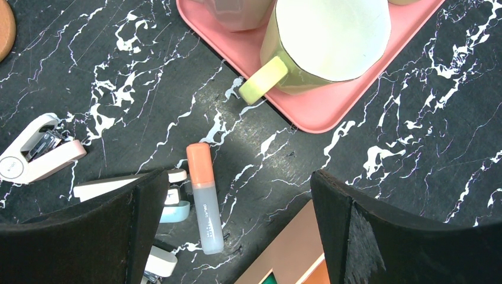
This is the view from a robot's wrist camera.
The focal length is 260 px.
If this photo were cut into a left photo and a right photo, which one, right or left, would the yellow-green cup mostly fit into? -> Right.
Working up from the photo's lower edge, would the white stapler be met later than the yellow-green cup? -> No.
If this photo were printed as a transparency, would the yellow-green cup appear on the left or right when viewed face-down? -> Left.
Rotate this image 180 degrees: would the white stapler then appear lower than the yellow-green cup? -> No.
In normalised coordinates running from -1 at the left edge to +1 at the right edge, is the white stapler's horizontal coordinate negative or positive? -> Negative.
